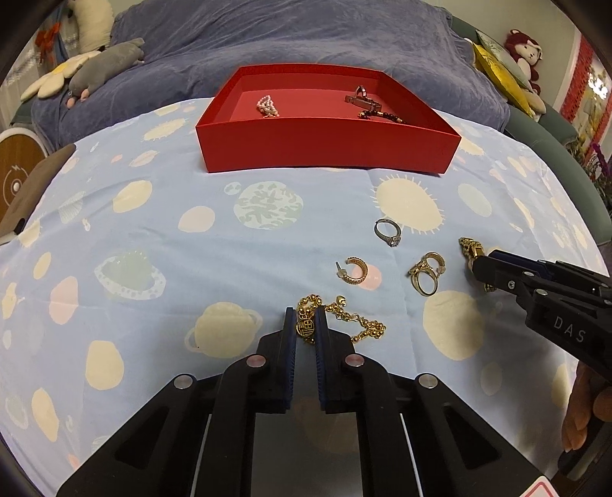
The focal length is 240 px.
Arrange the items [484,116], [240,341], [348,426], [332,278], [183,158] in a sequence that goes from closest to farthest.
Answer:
[348,426] → [240,341] → [332,278] → [183,158] → [484,116]

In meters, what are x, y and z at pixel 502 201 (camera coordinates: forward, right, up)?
(0.211, 0.238, 0.068)

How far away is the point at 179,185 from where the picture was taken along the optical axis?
7.12 inches

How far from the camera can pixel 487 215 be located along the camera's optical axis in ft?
0.633

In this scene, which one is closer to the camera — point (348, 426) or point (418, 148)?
point (348, 426)

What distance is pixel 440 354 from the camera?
0.119 m

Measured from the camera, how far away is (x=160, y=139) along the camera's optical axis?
22.9 centimetres

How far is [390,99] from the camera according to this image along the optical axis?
0.293m

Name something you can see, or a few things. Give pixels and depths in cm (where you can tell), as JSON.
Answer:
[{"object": "red open box", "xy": [325, 149], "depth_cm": 18.5}, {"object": "blue blanket", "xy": [306, 38]}, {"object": "hoop earring", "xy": [354, 270]}, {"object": "silver ring", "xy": [388, 231]}, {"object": "gold bead chain", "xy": [367, 329]}, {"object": "gold ring", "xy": [425, 283]}]

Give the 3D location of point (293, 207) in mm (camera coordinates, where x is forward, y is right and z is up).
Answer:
(173, -10, 37)

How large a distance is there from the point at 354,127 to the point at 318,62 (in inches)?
26.36

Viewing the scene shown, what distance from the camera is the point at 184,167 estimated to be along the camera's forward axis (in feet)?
0.641

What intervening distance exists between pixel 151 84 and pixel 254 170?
30.44 inches

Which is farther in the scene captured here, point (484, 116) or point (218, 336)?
point (484, 116)

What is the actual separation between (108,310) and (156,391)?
0.220 feet

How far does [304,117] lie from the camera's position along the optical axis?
6.21 inches

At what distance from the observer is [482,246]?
0.554ft

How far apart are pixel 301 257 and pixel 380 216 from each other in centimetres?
7.2
